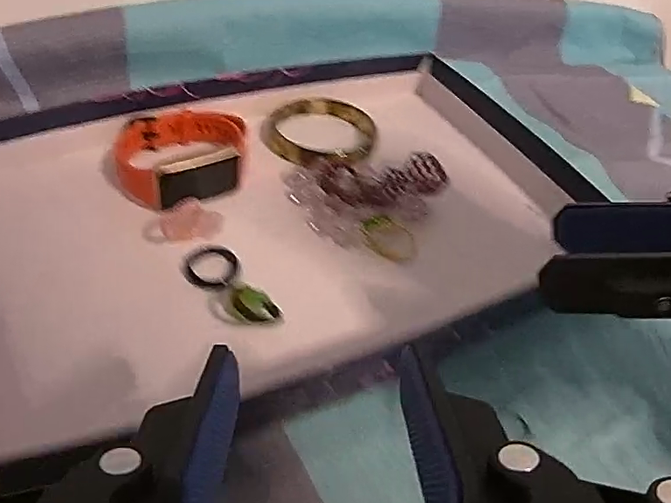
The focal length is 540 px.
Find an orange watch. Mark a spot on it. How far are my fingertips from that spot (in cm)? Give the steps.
Where the fingertips would meet: pixel (315, 362), depth ≈ 13.1 cm
Orange watch: pixel (207, 173), depth ≈ 24.2 cm
Ahead = object depth − fingertip depth = 24.2 − 13.1 = 11.1 cm
Right of the fingertips ≈ -5.0 cm
Down from the fingertips ≈ -5.7 cm
Total distance = √(ahead² + right² + down²) = √(11.1² + (-5.0)² + (-5.7)²) = 13.4 cm
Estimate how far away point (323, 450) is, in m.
0.170
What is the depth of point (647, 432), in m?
0.180
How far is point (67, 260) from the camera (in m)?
0.215
